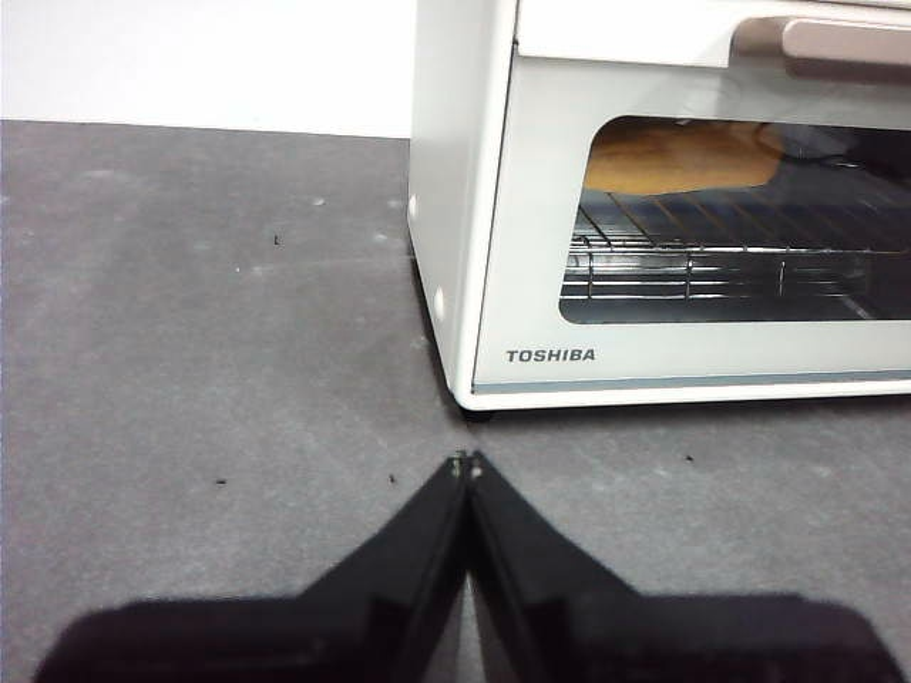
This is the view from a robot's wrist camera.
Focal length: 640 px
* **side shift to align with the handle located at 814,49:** right by 10.4 cm
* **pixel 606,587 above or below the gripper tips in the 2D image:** below
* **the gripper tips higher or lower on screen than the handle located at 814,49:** lower
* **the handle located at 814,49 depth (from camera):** 19.6 cm
